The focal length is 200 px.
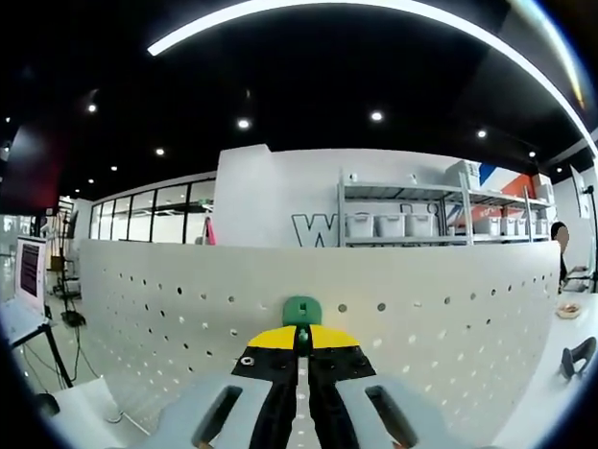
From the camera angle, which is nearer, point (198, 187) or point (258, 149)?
point (258, 149)

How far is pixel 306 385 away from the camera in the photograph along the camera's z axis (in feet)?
0.375

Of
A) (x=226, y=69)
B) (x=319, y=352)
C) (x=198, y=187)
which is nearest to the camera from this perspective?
(x=319, y=352)

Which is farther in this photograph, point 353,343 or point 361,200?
point 361,200

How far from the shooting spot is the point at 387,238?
1.877 metres

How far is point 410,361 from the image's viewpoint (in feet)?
0.343

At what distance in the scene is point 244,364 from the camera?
0.063 m

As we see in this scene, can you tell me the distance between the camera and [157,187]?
3.693 meters

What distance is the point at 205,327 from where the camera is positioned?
13.3 centimetres

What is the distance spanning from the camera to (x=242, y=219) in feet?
8.290

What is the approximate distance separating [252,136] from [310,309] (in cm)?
300.5

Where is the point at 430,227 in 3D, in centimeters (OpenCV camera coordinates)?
(135.5, 2.4, 178.1)

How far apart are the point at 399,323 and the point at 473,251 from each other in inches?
3.05

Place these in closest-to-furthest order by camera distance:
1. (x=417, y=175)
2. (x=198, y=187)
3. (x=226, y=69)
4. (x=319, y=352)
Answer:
(x=319, y=352) → (x=226, y=69) → (x=417, y=175) → (x=198, y=187)

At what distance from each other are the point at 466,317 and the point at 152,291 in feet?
0.876

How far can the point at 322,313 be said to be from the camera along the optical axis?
11.9 centimetres

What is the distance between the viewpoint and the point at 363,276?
120 mm

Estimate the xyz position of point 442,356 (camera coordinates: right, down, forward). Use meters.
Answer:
(0.109, 0.099, 0.100)

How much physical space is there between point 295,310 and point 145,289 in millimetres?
149

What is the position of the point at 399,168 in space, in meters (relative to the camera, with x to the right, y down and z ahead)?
(1.395, -0.793, 2.505)

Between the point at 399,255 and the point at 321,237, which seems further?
the point at 321,237

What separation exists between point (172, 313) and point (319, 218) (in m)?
2.446

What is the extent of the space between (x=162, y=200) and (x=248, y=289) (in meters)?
4.575
